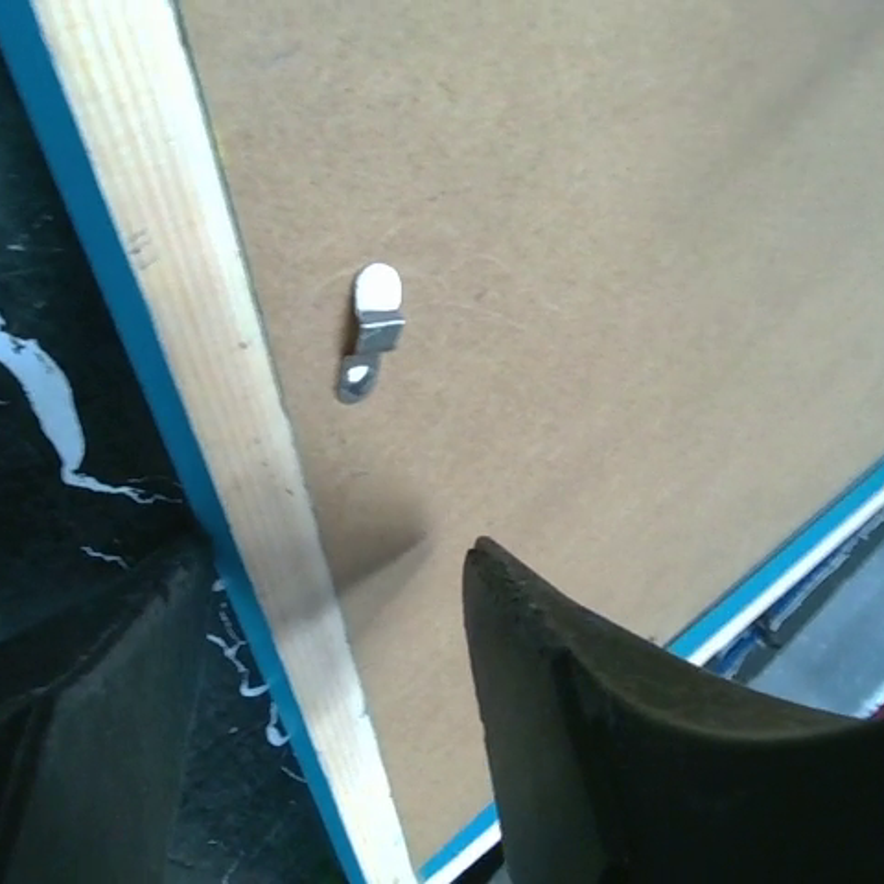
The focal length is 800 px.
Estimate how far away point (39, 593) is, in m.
0.14
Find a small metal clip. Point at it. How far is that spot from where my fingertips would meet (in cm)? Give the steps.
Where the fingertips would meet: at (332, 545), depth ≈ 14.9 cm
Small metal clip: at (378, 284), depth ≈ 12.9 cm
Ahead = object depth − fingertip depth = 12.9 − 14.9 = -2.0 cm
Right of the fingertips ≈ 0.8 cm
Down from the fingertips ≈ -4.4 cm
Total distance = √(ahead² + right² + down²) = √((-2.0)² + 0.8² + (-4.4)²) = 4.9 cm
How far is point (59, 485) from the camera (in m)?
0.13
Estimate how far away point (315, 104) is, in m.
0.11
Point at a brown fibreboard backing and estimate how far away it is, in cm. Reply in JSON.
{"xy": [724, 212], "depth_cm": 18.0}
